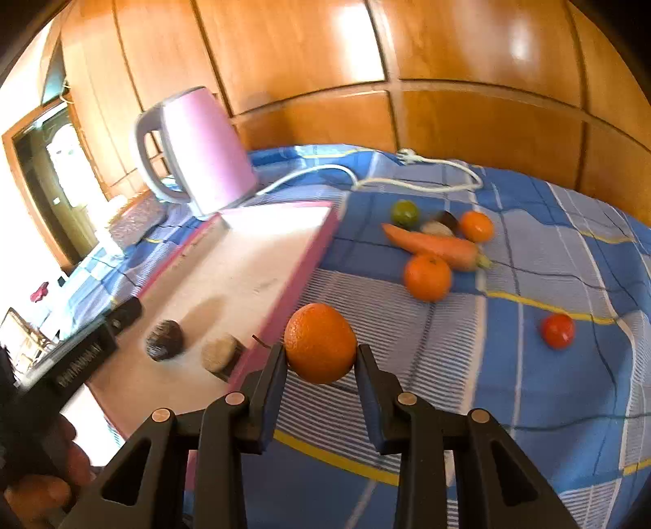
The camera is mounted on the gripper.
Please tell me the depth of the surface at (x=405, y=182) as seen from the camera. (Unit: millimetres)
About 336 millimetres.
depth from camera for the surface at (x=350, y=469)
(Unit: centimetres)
It's 11.4 centimetres away.
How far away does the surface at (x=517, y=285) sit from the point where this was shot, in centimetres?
Around 17.7 centimetres.
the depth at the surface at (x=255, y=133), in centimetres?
I'd estimate 50.8 centimetres.
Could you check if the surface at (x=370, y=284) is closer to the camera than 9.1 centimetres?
Nope.
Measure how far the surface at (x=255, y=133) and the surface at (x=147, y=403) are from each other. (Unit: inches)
About 22.9 inches.
